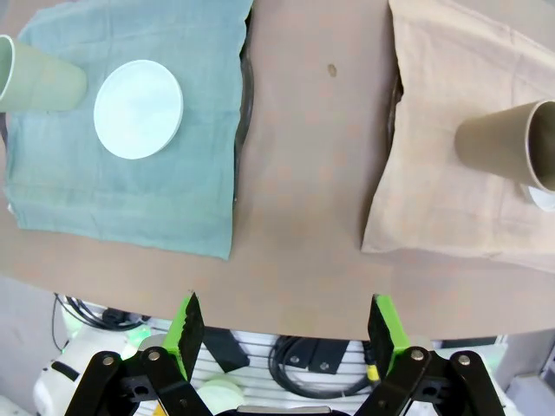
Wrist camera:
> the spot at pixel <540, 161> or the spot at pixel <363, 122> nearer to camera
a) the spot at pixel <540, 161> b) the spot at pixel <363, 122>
a)
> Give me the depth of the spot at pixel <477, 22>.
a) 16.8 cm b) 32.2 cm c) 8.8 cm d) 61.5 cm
b)
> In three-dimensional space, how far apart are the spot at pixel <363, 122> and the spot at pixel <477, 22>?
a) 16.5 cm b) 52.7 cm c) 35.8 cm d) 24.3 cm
d)
